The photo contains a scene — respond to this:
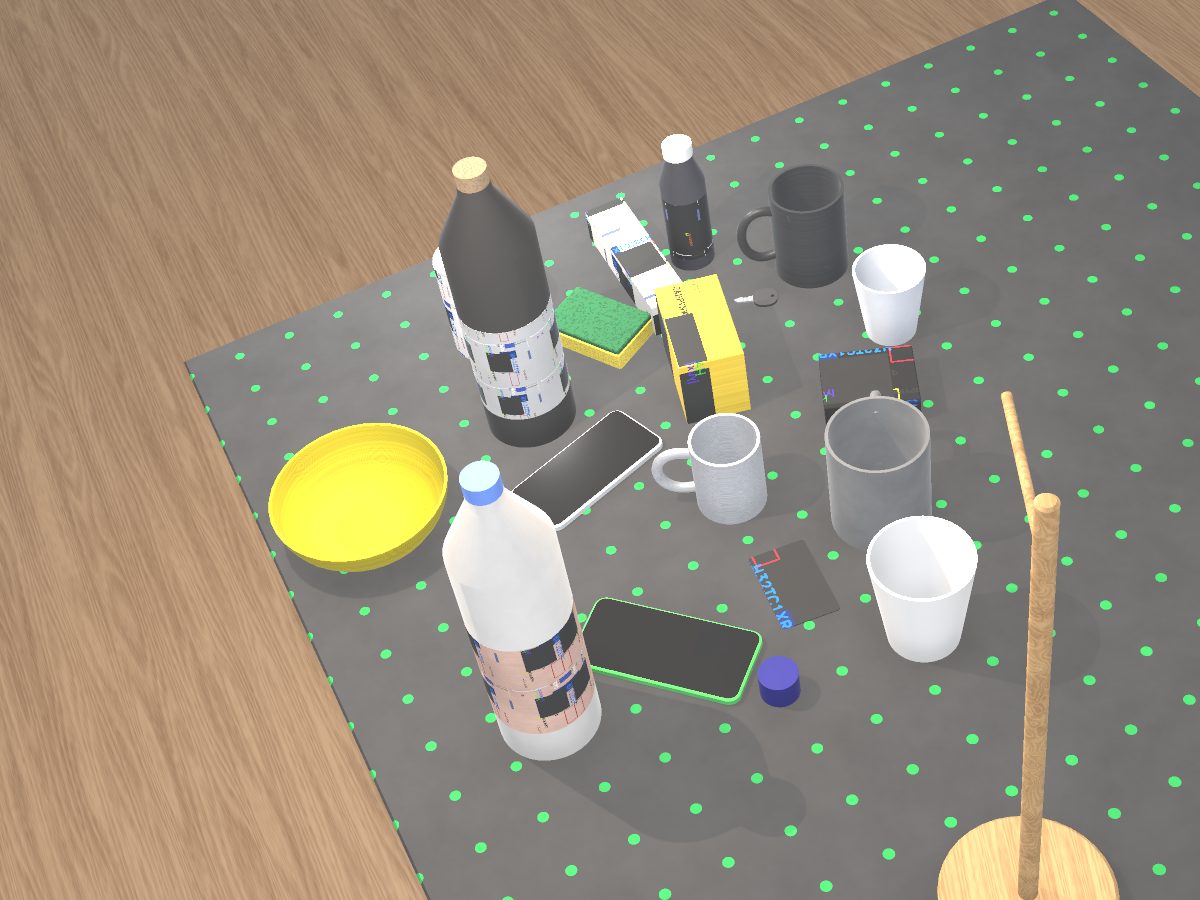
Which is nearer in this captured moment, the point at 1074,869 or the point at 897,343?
the point at 1074,869

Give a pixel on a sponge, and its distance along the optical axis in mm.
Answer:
(602, 327), 1827 mm

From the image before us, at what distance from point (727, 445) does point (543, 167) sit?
5.710 feet

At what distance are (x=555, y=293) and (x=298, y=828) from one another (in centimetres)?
93.4

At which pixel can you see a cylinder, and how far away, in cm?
[779, 681], 151.3 cm

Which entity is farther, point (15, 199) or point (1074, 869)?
point (15, 199)

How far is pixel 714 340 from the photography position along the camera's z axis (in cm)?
171.8

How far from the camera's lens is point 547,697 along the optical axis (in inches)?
57.47

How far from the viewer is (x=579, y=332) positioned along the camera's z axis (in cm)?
182.7

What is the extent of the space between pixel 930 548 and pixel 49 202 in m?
2.423

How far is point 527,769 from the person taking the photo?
1521 millimetres

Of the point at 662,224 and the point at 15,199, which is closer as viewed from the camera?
the point at 662,224

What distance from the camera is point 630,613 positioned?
5.264 feet

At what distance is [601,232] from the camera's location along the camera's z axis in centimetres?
190.6

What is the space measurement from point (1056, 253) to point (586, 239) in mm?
491

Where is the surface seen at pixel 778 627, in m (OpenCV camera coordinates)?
(0.154, 0.154, 1.581)

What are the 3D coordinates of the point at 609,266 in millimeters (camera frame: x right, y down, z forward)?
(10, -193, 1926)

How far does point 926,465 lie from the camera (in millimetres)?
1567

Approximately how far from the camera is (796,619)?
1583mm
